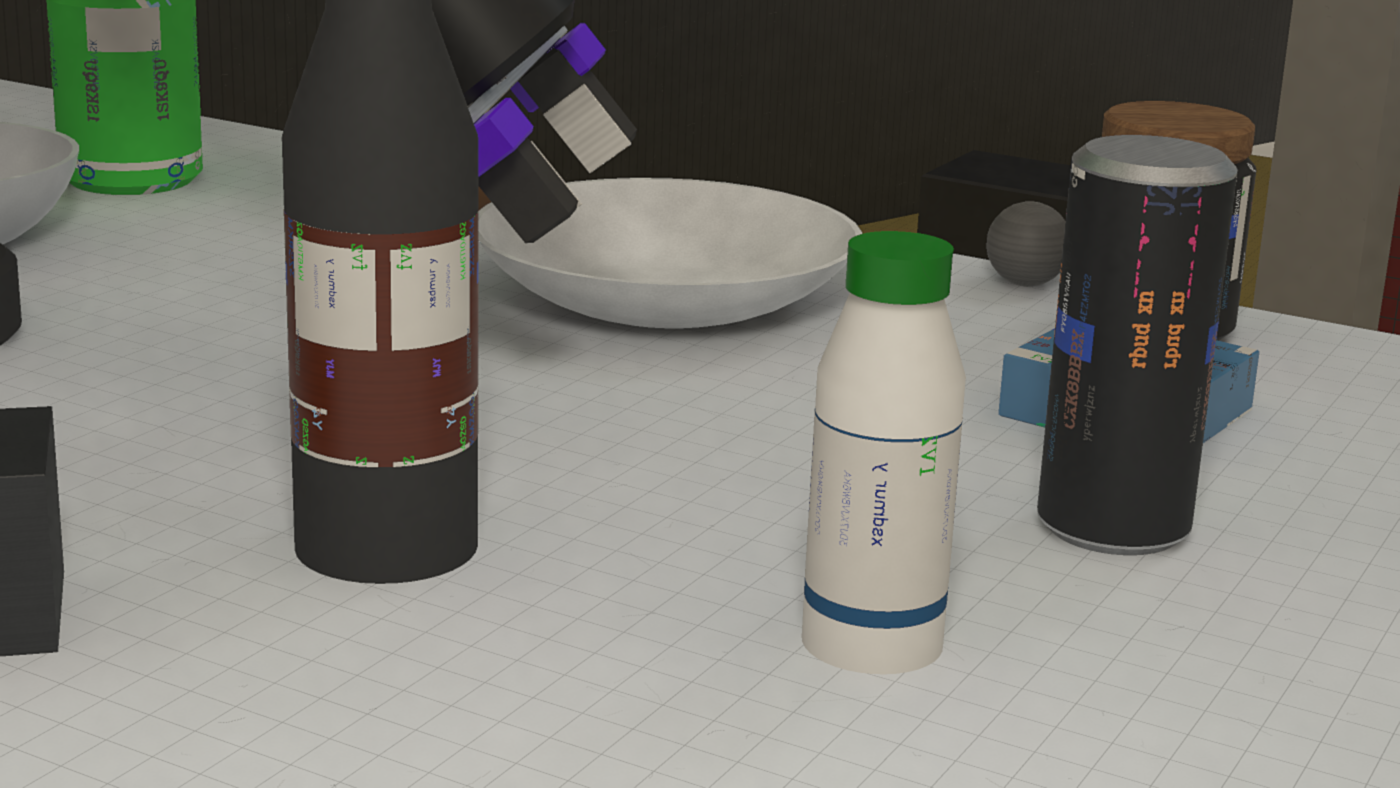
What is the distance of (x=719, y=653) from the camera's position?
0.638 m

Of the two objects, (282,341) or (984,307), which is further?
(984,307)

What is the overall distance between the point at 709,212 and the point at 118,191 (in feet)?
1.026

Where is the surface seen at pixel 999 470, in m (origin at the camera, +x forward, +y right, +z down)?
(0.785, 0.111, 0.028)

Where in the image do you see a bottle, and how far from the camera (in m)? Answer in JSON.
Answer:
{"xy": [885, 461], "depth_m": 0.606}

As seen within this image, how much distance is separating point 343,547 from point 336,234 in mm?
103

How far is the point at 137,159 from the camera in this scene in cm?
108.9

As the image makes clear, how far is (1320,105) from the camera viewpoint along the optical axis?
2210 mm

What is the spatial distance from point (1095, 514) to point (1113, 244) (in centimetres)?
9.3

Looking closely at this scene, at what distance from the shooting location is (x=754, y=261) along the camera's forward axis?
0.999 meters

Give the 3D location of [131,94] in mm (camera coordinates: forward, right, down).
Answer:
(1077, -288, -152)

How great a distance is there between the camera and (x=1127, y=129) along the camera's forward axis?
2.957 feet

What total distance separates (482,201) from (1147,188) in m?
0.470

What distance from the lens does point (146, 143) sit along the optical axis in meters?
1.088

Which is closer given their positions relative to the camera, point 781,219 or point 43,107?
point 781,219

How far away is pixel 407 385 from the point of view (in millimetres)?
654

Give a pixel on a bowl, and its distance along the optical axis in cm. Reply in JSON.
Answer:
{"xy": [675, 251], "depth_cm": 101.4}

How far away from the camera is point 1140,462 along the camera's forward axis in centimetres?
70.1
